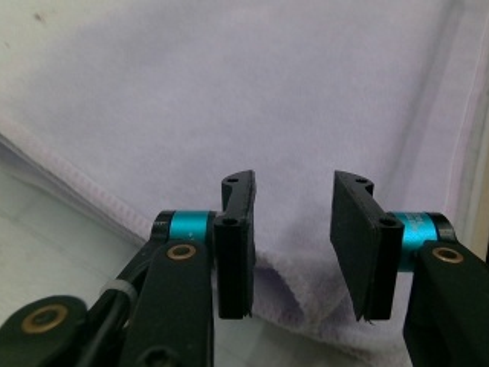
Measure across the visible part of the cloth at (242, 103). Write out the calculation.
True size ≈ 22.6 cm
Endpoints: (65, 33), (468, 193)
Apparent size = √((468 - 65)² + (193 - 33)²) = 434 px
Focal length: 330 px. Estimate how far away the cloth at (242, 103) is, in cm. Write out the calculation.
Depth = focal length × true size / apparent size = 330 × 22.6 / 434 = 17.2 cm
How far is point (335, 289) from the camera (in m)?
0.103
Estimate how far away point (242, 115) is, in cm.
16.9
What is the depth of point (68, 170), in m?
0.113
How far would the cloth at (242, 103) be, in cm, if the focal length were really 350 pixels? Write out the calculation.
Depth = focal length × true size / apparent size = 350 × 22.6 / 434 = 18.2 cm
